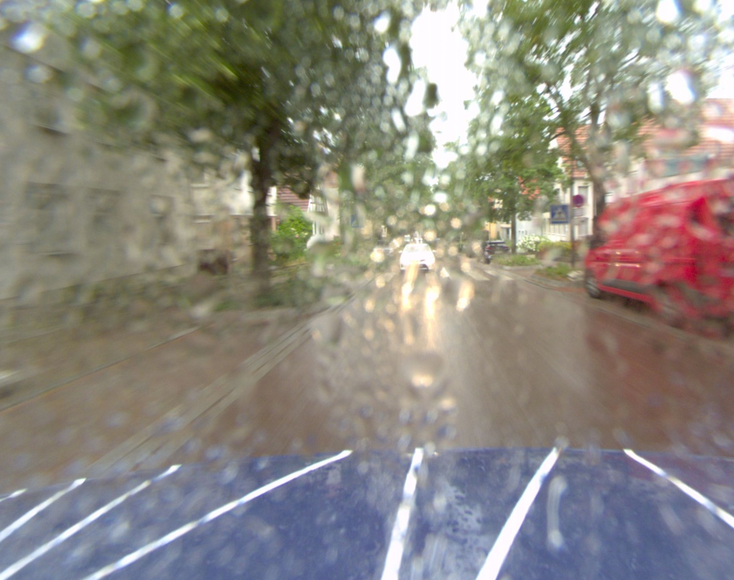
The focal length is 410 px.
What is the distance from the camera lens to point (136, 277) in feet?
39.8

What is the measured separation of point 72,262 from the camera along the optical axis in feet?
32.6

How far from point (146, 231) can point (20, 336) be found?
4.77m

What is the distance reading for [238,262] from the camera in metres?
19.1

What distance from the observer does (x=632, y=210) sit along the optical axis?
7.40 meters

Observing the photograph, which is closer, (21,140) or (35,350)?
(35,350)

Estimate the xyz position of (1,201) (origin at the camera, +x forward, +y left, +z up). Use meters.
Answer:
(8.22, 6.49, 1.66)

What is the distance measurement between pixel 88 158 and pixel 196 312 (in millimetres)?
4358

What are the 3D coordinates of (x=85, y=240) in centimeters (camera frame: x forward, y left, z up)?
(1028, 633, 121)

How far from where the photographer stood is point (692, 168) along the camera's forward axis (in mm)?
16999

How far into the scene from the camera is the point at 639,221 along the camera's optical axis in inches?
278

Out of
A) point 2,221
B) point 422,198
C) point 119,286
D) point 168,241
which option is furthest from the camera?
point 422,198

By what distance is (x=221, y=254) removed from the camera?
18.4 meters

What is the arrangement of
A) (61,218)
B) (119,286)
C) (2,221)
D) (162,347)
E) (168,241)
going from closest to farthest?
1. (162,347)
2. (2,221)
3. (61,218)
4. (119,286)
5. (168,241)

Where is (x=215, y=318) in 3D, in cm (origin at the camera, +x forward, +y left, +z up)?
(870, 290, -51)

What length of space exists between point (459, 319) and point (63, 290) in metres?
8.54

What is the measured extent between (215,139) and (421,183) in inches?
1517

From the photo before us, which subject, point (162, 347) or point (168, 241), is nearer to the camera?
point (162, 347)

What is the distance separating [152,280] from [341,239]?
97.5ft

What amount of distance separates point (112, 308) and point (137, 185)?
14.0 feet

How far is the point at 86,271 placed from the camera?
34.1ft

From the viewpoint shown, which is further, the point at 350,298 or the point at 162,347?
the point at 350,298

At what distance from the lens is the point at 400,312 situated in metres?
9.77
